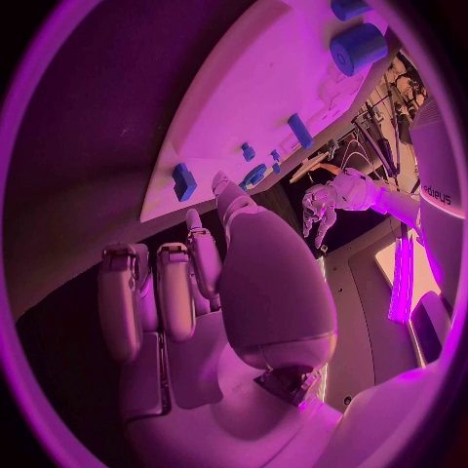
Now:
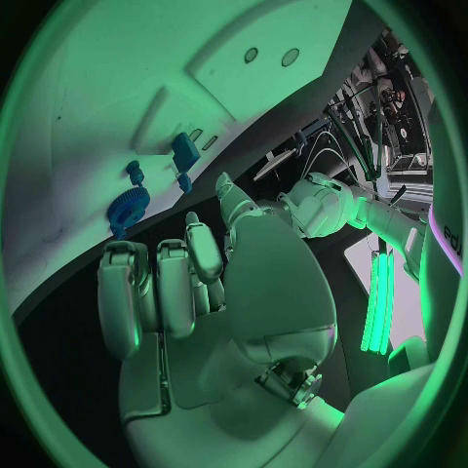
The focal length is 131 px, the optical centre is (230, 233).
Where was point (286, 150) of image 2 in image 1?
[319, 154]
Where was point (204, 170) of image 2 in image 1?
[280, 164]
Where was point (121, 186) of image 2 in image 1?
[263, 160]
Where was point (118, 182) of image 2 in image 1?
[265, 157]
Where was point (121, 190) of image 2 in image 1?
[261, 162]
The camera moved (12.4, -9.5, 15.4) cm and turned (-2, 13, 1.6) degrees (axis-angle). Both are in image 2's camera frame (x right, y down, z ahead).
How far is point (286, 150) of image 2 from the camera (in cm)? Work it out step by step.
Same point in image 1: (319, 154)
Lens distortion: too large to triangulate
Estimated depth ~ 131.5 cm
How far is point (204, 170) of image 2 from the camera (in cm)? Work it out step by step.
Same point in image 1: (280, 164)
Lens distortion: too large to triangulate
Estimated depth ~ 25.9 cm
